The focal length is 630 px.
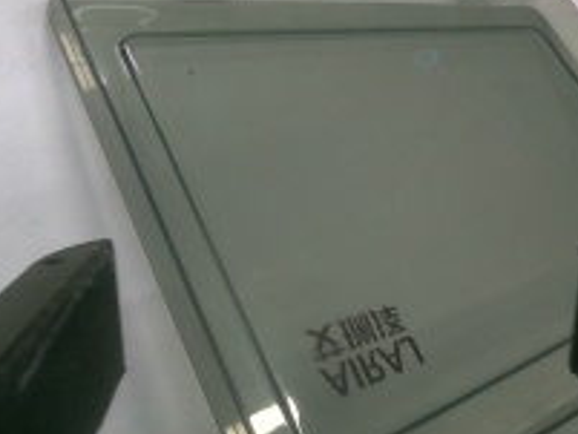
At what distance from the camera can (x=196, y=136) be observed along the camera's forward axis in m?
0.15

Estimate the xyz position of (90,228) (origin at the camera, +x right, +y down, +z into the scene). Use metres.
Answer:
(-0.041, 0.002, 0.130)

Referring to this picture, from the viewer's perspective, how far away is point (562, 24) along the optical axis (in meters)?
0.26

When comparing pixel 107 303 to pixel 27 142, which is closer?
pixel 107 303

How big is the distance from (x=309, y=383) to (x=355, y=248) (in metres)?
0.04

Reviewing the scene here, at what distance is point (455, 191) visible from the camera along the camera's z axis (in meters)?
0.19

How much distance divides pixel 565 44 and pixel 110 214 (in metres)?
0.20

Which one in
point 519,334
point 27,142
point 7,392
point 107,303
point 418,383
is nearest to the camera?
point 7,392

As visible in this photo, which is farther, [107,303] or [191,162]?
[191,162]

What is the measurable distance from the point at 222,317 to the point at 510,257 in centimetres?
10.1

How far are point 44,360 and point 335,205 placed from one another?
4.06 inches

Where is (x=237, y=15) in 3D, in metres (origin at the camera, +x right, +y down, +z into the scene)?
(-0.014, -0.054, 0.171)

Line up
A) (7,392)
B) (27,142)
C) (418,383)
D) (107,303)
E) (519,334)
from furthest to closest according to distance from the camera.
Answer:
(519,334) → (418,383) → (27,142) → (107,303) → (7,392)

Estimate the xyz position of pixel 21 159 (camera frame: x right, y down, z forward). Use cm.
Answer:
(-5.5, -1.2, 12.8)

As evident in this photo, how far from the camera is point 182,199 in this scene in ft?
0.45

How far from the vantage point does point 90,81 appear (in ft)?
0.46

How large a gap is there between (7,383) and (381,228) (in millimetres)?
119

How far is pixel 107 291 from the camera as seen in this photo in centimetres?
9.2

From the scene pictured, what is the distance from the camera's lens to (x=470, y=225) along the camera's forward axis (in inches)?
7.31

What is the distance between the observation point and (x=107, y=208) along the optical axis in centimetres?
13.3

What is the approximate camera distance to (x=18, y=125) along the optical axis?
0.427 feet

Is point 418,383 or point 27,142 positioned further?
point 418,383
